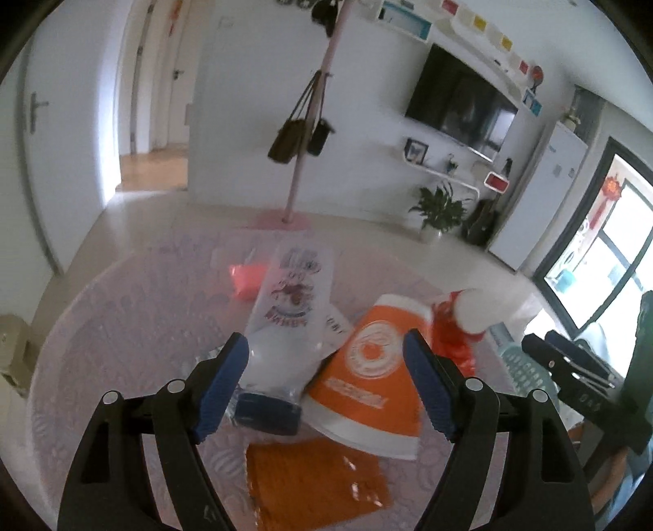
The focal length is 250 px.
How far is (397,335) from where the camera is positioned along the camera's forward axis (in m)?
0.168

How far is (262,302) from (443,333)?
0.587 feet

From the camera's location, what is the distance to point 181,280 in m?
0.248

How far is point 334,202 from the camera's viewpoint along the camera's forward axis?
184.9cm

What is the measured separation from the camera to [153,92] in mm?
1740

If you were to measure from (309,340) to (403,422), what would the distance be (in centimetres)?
8.6

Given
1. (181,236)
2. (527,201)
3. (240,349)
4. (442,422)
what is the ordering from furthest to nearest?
(527,201)
(181,236)
(240,349)
(442,422)

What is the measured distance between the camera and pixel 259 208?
68.74 inches

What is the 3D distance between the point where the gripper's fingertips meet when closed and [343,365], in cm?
5.4

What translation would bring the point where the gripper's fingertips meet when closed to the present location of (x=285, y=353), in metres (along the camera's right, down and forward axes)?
(-0.024, 0.016, 0.016)

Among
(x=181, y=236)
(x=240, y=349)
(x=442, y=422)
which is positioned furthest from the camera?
(x=181, y=236)

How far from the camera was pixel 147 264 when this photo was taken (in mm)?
245

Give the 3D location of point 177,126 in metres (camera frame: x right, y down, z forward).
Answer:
(-1.751, -1.692, 2.219)

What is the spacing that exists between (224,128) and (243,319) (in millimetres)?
1488

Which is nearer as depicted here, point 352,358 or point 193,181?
point 352,358

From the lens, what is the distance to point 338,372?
170 millimetres

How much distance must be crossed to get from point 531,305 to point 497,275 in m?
0.507

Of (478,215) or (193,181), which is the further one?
(478,215)

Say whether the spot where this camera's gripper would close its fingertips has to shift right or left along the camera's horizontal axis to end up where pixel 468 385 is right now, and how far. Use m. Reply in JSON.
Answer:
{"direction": "right", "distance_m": 0.047}

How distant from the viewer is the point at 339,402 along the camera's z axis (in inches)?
6.03

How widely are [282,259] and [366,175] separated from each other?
5.649ft

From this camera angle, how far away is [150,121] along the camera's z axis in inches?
76.48

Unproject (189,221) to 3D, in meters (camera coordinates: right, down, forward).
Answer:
(-0.905, -0.327, 1.468)

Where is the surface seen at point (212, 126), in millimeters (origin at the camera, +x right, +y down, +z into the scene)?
(-703, -889, 1244)

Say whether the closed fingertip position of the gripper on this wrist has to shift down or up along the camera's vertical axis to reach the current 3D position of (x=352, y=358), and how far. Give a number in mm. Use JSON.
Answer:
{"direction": "down", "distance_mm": 28}

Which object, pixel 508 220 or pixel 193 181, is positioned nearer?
pixel 193 181

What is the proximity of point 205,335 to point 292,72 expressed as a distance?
1513 millimetres
